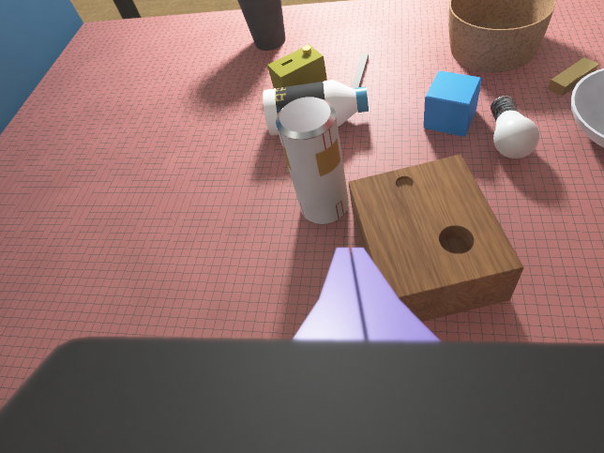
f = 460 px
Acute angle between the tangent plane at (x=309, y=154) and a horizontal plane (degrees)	90 deg
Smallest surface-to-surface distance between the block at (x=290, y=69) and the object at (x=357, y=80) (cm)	3.9 centimetres
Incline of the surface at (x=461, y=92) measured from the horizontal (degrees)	0 deg
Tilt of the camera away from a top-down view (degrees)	36 deg
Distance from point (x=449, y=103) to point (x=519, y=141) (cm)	8.4 centimetres
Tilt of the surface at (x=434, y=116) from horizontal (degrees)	90 deg
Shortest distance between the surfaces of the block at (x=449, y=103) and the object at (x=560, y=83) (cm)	9.2 centimetres
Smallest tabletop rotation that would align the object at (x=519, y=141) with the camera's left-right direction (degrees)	89 deg
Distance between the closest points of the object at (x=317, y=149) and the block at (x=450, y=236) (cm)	0.8 centimetres
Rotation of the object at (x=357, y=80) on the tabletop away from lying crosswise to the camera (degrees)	75 deg
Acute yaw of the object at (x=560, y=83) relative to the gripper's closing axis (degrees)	35 deg
